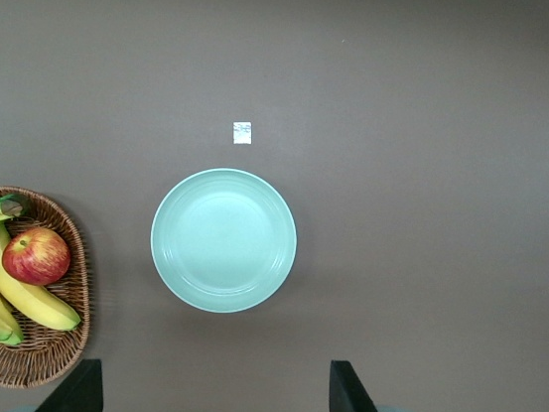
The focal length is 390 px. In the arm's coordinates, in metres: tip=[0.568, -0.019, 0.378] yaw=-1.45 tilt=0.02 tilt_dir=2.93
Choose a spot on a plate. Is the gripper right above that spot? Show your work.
Plate: at (223, 227)
Spot straight below the gripper: (236, 237)
Offset right in the image ≈ -0.017 m
Offset up in the image ≈ 0.014 m
Image right, in the arm's axes = (cos(yaw), sin(yaw)) = (cos(-1.45), sin(-1.45)) = (0.121, -0.993)
Image up, in the arm's axes = (-sin(yaw), cos(yaw)) = (0.993, 0.121)
Move = offset right · image right + offset up · image up = -0.017 · (0.121, -0.993) + 0.014 · (0.993, 0.121) = (0.012, 0.019) m
New position = tip + move = (0.568, -0.019) + (0.012, 0.019) = (0.580, 0.000) m
Length of the move = √(0.012² + 0.019²) = 0.022 m
Lined up (within 0.02 m)? 0.022 ≥ 0.02, so no
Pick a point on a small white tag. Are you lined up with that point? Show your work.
Small white tag: at (241, 128)
Spot straight below the gripper: (236, 237)
Offset right in the image ≈ 0.010 m
Offset up in the image ≈ 0.152 m
Image right, in the arm's axes = (cos(yaw), sin(yaw)) = (cos(-1.45), sin(-1.45)) = (0.121, -0.993)
Image up, in the arm's axes = (-sin(yaw), cos(yaw)) = (0.993, 0.121)
Move = offset right · image right + offset up · image up = 0.010 · (0.121, -0.993) + 0.152 · (0.993, 0.121) = (0.152, 0.008) m
New position = tip + move = (0.568, -0.019) + (0.152, 0.008) = (0.720, -0.011) m
Length of the move = √(0.152² + 0.008²) = 0.152 m
Lined up (within 0.02 m)? 0.152 ≥ 0.02, so no
